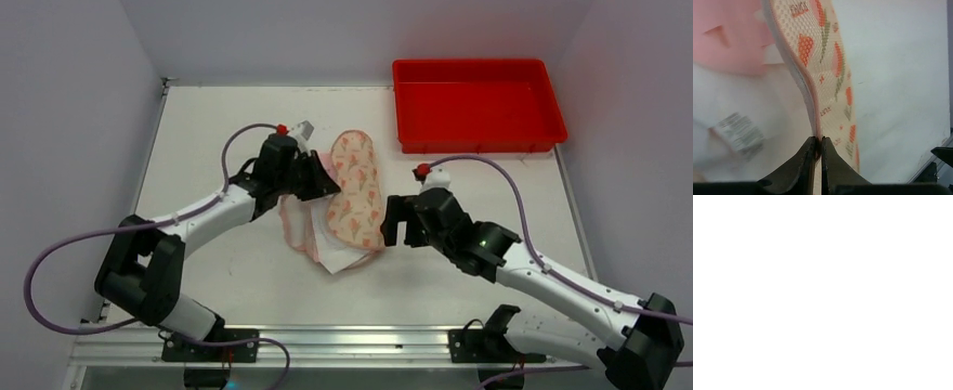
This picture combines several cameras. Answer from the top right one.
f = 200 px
The camera is separated from the point at <729, 68> by 20.7 centimeters.
The camera is separated from the point at <933, 30> by 48.2 centimeters.
The camera is separated from the label @ <741, 130> by 21.8 centimeters.
The camera is separated from the pink bra @ <712, 29> by 19.6 centimeters.
The camera is separated from the point at <927, 144> by 51.1 centimeters.
The camera is separated from the point at <718, 57> by 20.0 centimeters.
Depth comparison of the point at <782, 142> and the point at <865, 164>: the farther is the point at <865, 164>.
From where the picture was taken, the point at <877, 162> is about 37.7 centimeters away.
